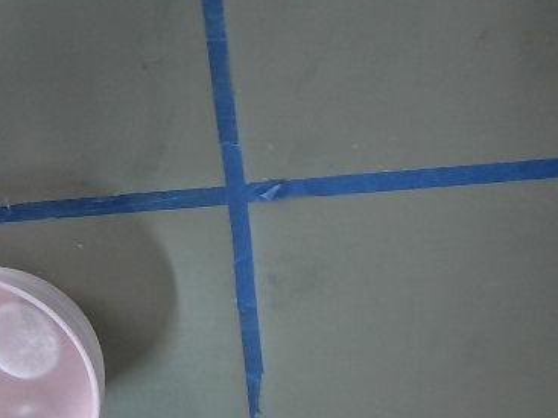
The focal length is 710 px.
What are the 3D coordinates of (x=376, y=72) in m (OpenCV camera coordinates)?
(0.046, -0.065, 0.333)

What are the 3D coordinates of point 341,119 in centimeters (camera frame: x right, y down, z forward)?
(3.0, -4.3, 34.0)

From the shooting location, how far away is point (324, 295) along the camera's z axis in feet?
1.200

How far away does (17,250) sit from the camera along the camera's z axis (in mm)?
371

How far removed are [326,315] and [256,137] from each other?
100mm

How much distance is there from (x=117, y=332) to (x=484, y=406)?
0.200 m

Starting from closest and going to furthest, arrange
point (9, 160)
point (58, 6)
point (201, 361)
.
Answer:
point (58, 6) < point (9, 160) < point (201, 361)

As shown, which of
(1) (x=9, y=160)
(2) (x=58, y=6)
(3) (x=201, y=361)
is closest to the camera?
(2) (x=58, y=6)

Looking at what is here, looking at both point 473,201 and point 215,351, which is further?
point 215,351

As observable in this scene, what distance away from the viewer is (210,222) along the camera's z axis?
1.179 ft

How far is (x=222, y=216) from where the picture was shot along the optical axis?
1.174ft

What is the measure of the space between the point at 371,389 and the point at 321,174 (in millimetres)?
121

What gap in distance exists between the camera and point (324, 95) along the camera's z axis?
33.8 centimetres

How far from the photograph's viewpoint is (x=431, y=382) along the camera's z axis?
1.229ft

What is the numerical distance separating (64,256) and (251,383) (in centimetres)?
12.1

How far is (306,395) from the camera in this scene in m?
0.383

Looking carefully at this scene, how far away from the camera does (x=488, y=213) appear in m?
0.348

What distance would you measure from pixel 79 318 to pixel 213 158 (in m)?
0.101

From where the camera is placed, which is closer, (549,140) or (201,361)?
(549,140)

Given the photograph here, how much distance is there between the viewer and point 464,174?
13.53 inches

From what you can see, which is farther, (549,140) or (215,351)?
(215,351)

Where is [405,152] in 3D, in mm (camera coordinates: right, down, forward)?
(61, -27, 343)

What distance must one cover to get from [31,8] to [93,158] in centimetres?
7.7
